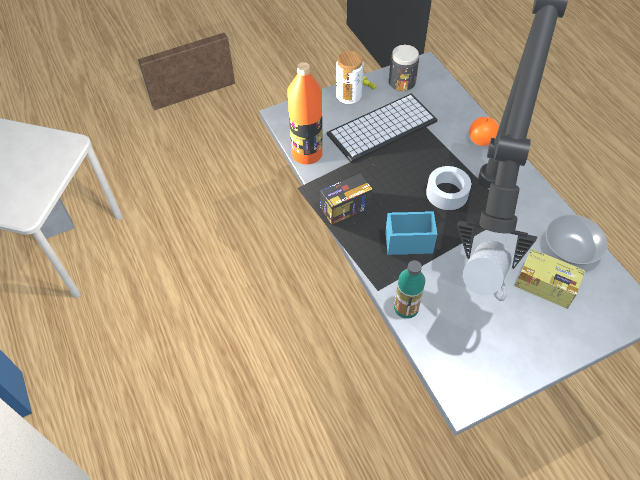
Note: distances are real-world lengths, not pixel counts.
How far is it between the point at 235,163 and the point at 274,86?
51.2 centimetres

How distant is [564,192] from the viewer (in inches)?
107.69

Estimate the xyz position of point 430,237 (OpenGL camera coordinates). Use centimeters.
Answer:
(27.0, 0.6, -158.1)

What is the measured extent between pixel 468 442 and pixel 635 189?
1.358 metres

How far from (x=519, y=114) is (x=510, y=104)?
294 mm

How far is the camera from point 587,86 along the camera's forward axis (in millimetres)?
3099

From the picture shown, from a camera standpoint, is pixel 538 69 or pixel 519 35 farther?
pixel 519 35

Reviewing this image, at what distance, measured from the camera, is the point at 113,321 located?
2.415 m

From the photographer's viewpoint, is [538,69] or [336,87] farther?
[336,87]

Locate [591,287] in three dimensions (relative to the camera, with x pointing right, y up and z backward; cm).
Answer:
(66.1, -11.6, -158.0)

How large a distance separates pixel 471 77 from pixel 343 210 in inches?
69.67

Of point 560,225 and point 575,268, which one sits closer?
point 575,268

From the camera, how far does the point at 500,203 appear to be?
125.2cm

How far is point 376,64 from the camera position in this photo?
320.5 cm

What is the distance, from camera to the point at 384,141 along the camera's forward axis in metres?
1.841

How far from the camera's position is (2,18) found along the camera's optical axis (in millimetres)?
3447

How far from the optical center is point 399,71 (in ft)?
6.273

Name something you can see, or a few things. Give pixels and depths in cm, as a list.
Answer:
- box [346,198]: 164.7 cm
- bin [411,240]: 159.0 cm
